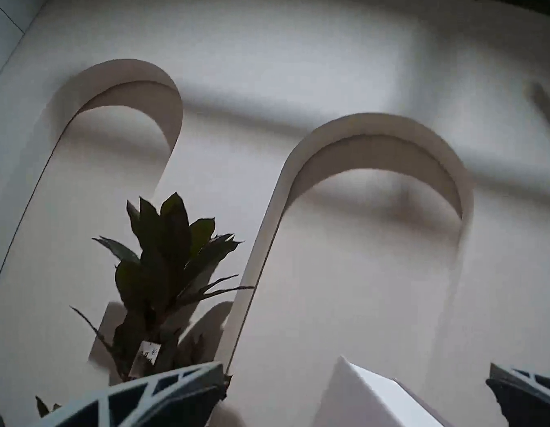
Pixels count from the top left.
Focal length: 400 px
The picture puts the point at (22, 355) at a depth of 1.8 m.
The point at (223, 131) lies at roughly 1.8 m from the camera.
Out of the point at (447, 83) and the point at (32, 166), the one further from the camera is the point at (32, 166).
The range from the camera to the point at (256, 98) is 1.8 m.
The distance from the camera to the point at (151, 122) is 2.1 m.
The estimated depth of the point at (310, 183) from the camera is 1.8 m.
